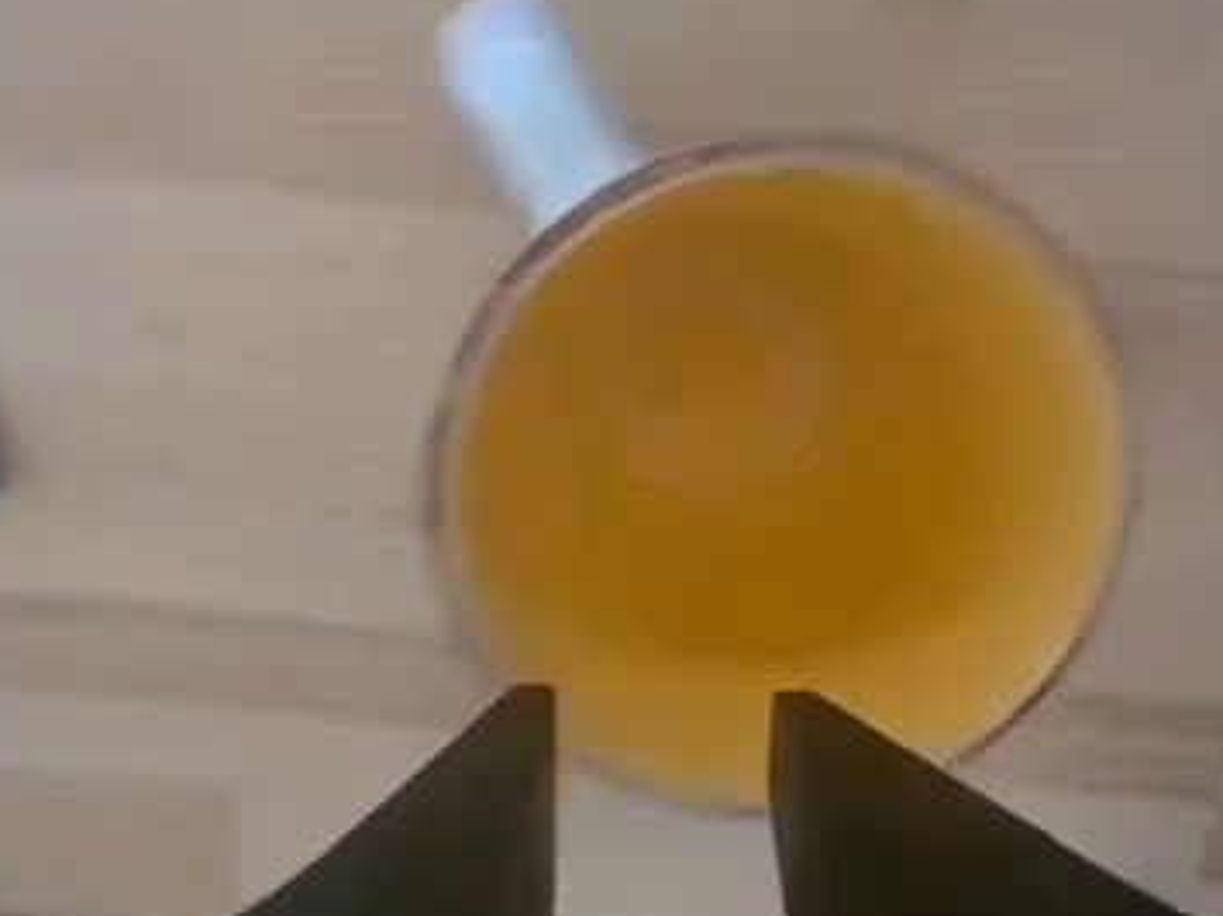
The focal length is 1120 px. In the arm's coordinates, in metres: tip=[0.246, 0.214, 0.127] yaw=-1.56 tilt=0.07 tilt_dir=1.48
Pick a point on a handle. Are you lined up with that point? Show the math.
Handle: pixel (546, 129)
Going straight down, the gripper lands at: (658, 412)
Offset right in the picture ≈ -0.016 m
Offset up in the picture ≈ 0.056 m
Picture right, in the arm's axes = (cos(yaw), sin(yaw)) = (cos(-1.56), sin(-1.56)) = (0.011, -1.000)
Picture up, in the arm's axes = (-sin(yaw), cos(yaw)) = (1.000, 0.011)
Move = offset right * picture right + offset up * picture up = -0.016 * (0.011, -1.000) + 0.056 * (1.000, 0.011) = (0.056, 0.017) m
New position = tip + move = (0.246, 0.214) + (0.056, 0.017) = (0.302, 0.231) m
Distance to move = sqrt(0.056^2 + 0.017^2) = 0.059 m
Lined up (within 0.02 m)? 0.059 >= 0.02, so no
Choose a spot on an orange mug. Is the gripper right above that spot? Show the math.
Orange mug: pixel (783, 466)
Going straight down, the gripper lands at: (658, 412)
Offset right in the picture ≈ 0.026 m
Offset up in the picture ≈ -0.010 m
Picture right, in the arm's axes = (cos(yaw), sin(yaw)) = (cos(-1.56), sin(-1.56)) = (0.011, -1.000)
Picture up, in the arm's axes = (-sin(yaw), cos(yaw)) = (1.000, 0.011)
Move = offset right * picture right + offset up * picture up = 0.026 * (0.011, -1.000) + (-0.010) * (1.000, 0.011) = (-0.010, -0.026) m
New position = tip + move = (0.246, 0.214) + (-0.010, -0.026) = (0.236, 0.188) m
Distance to move = sqrt((-0.010)^2 + (-0.026)^2) = 0.028 m
Lined up (within 0.02 m)? 0.028 >= 0.02, so no
